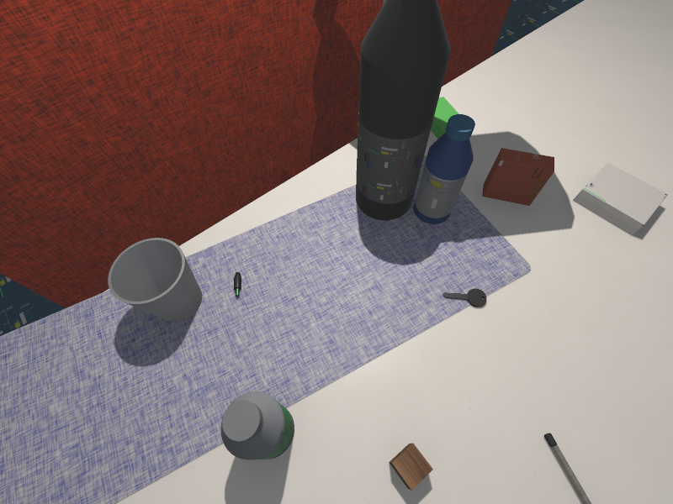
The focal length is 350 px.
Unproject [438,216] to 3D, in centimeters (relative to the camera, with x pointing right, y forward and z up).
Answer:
(14.6, 50.1, 5.1)

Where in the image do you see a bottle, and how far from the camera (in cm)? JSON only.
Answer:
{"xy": [257, 427], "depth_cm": 27.8}

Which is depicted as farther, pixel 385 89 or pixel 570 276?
pixel 570 276

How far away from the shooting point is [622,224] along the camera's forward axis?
1.641 feet

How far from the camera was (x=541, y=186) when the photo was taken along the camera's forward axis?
49.4 centimetres

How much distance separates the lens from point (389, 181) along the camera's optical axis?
1.473 ft

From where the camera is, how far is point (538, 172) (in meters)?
0.476

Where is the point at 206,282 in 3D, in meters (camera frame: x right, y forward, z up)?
(-0.178, 0.479, -0.042)

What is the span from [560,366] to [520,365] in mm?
47

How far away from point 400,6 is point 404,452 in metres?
0.413

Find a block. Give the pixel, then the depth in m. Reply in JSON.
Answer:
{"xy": [410, 466], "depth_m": 0.341}

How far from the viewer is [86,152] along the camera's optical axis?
2.160 feet

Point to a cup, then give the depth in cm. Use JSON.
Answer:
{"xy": [153, 277], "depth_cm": 44.6}

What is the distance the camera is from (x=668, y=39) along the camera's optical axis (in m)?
0.747

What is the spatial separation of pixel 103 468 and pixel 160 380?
3.79 inches

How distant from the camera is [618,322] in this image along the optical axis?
1.434 feet

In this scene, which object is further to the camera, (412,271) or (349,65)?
(349,65)

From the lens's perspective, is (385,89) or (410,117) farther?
(410,117)

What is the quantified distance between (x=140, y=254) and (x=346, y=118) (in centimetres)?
82.5

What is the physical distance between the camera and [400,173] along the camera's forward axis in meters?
0.438
